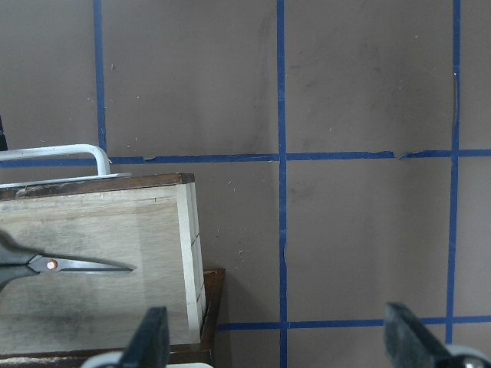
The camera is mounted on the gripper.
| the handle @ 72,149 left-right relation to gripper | left |
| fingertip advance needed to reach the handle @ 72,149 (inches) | 6.9 |
